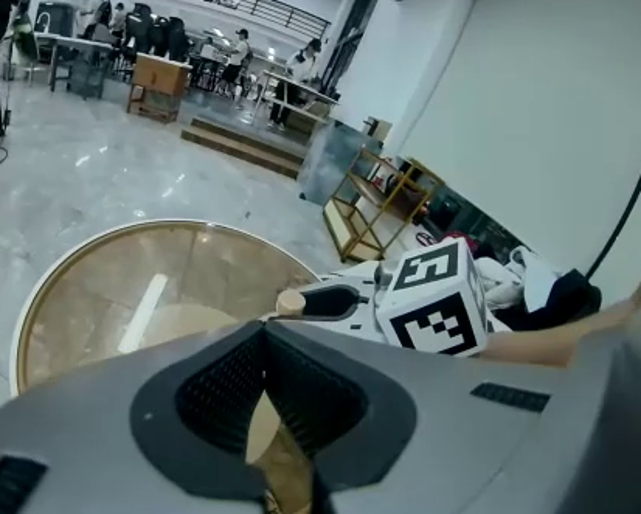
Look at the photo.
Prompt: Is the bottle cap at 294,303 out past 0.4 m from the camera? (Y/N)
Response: N

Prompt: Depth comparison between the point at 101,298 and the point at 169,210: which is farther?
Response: point at 169,210

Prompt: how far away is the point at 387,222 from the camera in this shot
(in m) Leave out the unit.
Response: 1.909

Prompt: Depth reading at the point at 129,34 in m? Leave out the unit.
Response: 1.597

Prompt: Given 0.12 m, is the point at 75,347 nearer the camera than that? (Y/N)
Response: N

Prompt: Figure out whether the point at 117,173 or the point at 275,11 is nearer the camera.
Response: point at 117,173

